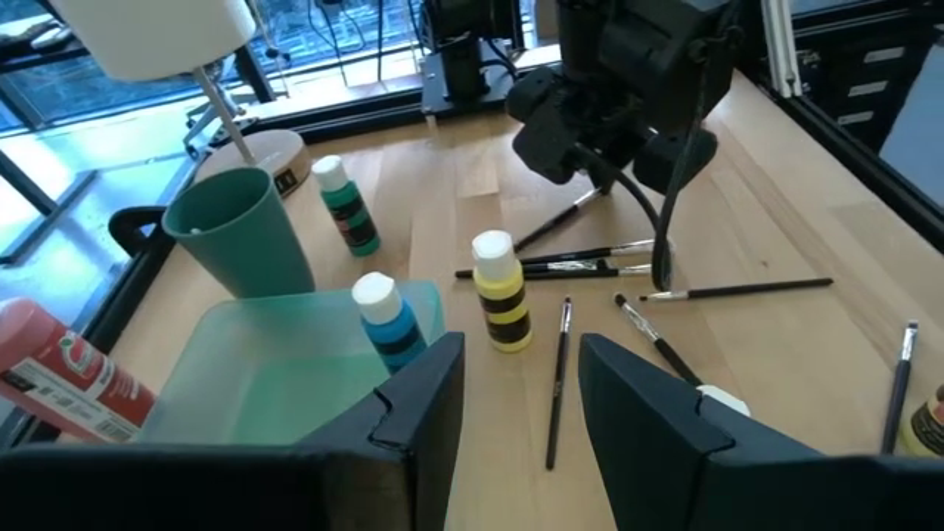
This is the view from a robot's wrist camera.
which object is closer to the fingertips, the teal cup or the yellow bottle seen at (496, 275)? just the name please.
the yellow bottle
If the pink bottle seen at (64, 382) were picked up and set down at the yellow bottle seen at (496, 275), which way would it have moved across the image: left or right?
right
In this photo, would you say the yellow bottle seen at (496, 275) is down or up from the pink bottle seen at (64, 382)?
up
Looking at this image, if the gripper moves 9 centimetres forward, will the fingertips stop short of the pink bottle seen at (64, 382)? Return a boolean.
true
